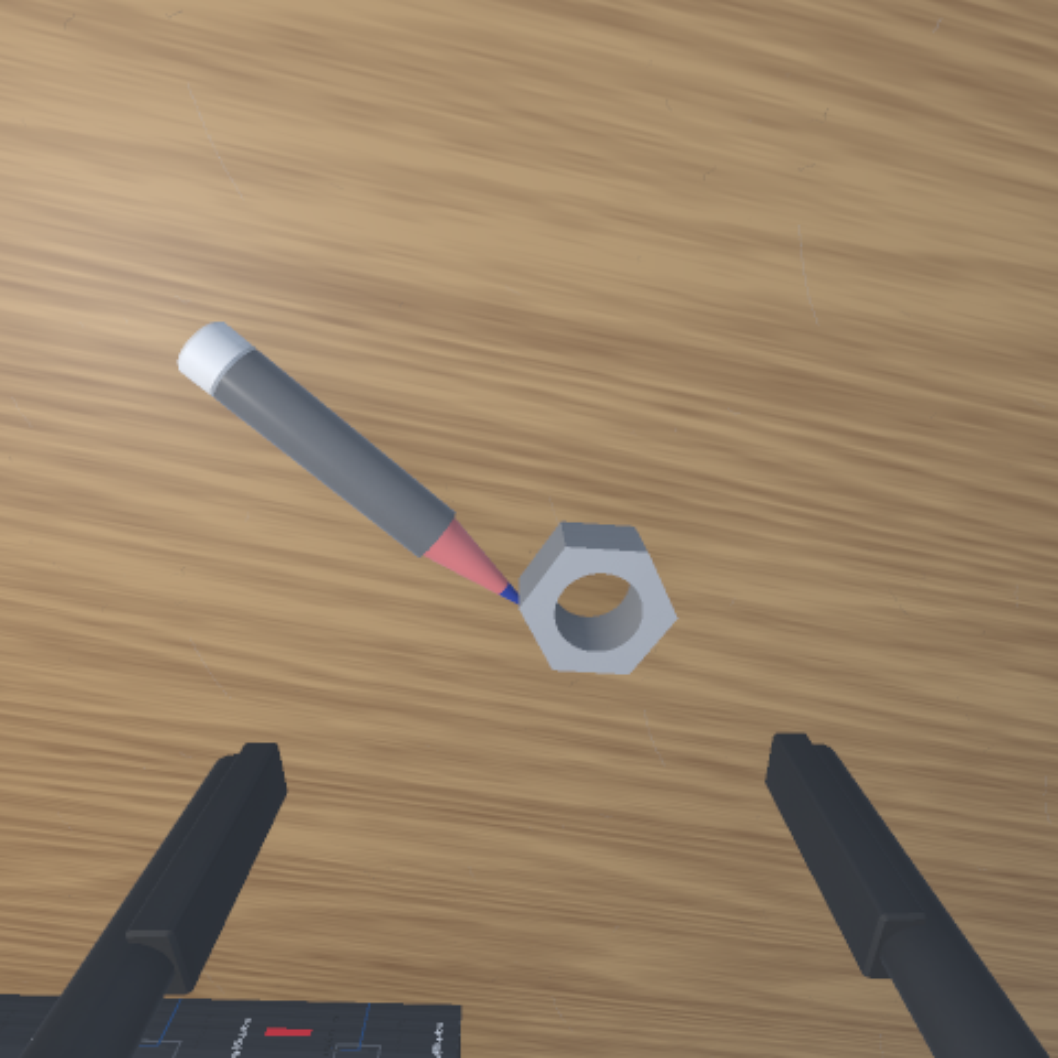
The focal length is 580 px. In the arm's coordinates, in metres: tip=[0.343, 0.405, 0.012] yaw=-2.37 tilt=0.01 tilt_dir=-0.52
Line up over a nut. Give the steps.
Nut: at (605, 631)
Going straight down, the gripper lands at: (525, 608)
Offset right in the image ≈ 0.024 m
Offset up in the image ≈ -0.015 m
Image right, in the arm's axes = (cos(yaw), sin(yaw)) = (cos(-2.37), sin(-2.37)) = (-0.717, -0.697)
Image up, in the arm's axes = (-sin(yaw), cos(yaw)) = (0.697, -0.717)
Move = offset right × image right + offset up × image up = 0.024 × (-0.717, -0.697) + (-0.015) × (0.697, -0.717) = (-0.028, -0.006) m
Target = tip + move = (0.343, 0.405) + (-0.028, -0.006) = (0.315, 0.399) m
Distance to move = √((-0.028)² + (-0.006)²) = 0.029 m
Lined up already (within 0.02 m)? 0.029 ≥ 0.02, so no
